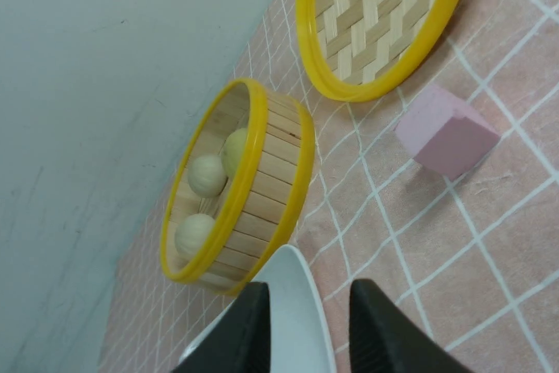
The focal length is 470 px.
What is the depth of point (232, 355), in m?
0.081
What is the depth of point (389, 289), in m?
0.284
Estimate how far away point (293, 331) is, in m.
0.351
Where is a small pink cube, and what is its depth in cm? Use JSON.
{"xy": [447, 136], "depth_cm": 24.4}
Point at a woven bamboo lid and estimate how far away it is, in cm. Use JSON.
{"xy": [359, 34], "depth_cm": 40.8}
